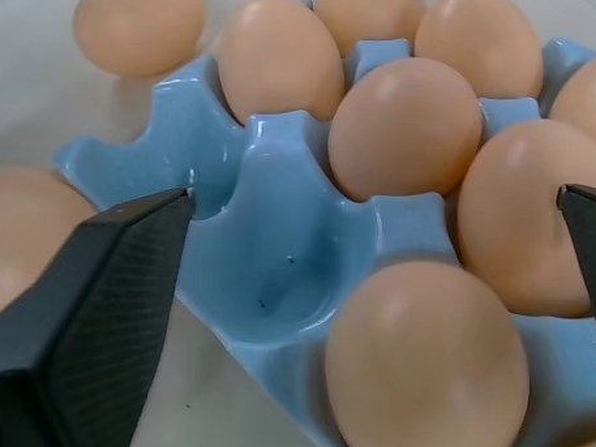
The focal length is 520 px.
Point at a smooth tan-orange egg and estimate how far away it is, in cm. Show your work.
Pixel: (138, 22)
Endpoints: (73, 22), (204, 22)
Span in pixels = 204 - 73 = 131 px
Real span ≈ 4.9 cm
Depth = focal length × real span / span in pixels = 520 × 4.9 / 131 = 19.5 cm
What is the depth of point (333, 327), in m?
0.107
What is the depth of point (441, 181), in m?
0.136
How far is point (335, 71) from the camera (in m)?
0.171
